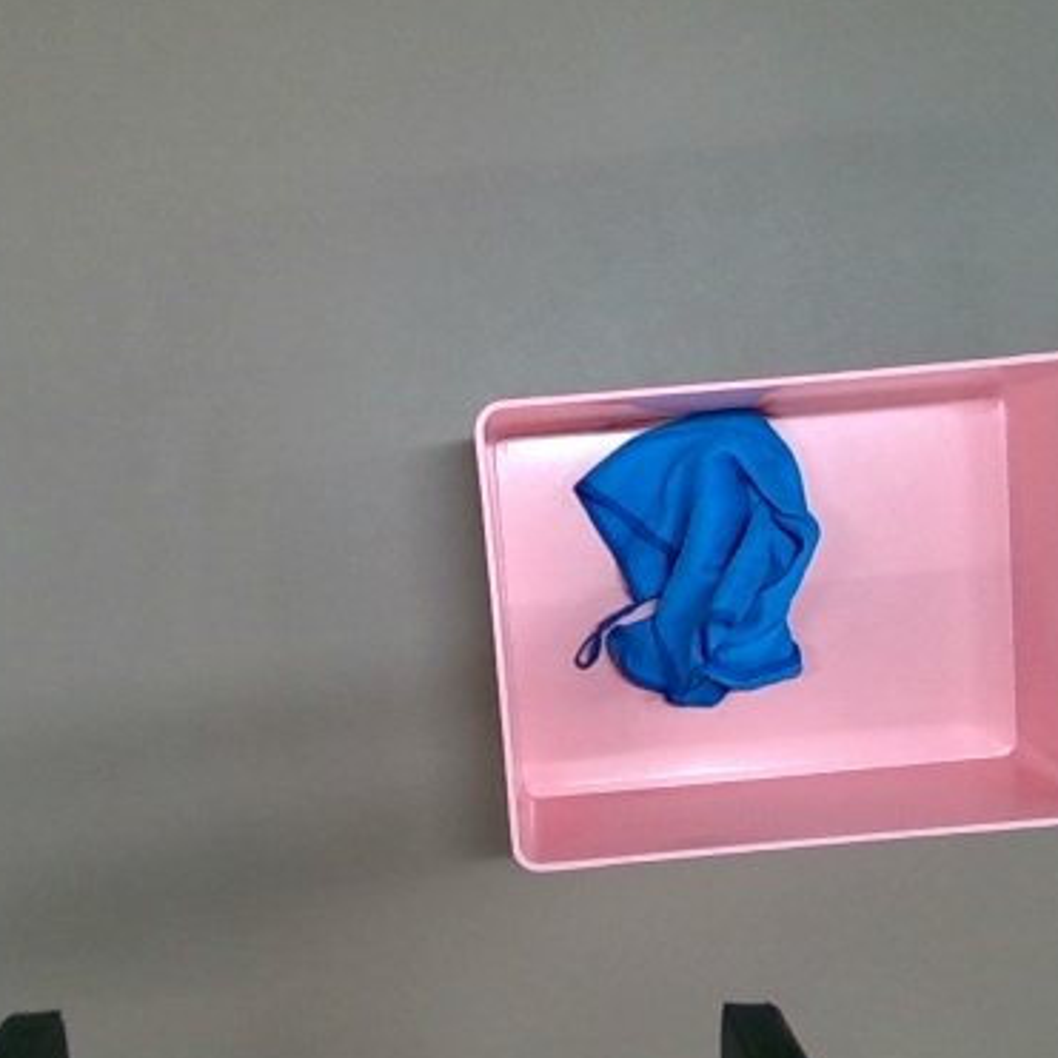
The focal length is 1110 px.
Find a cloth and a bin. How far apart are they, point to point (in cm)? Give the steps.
Cloth: at (708, 557), depth ≈ 60.9 cm
Bin: at (919, 591), depth ≈ 65.1 cm
Offset in the image plane ≈ 13.6 cm
Depth offset = 65.1 - 60.9 = 4.2 cm
Straight-line distance = √(offset in the image plane² + depth offset²) = √(13.6² + 4.2²) = 14.2 cm
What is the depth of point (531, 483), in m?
0.646
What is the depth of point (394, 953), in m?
0.681
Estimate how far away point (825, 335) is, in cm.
63.5
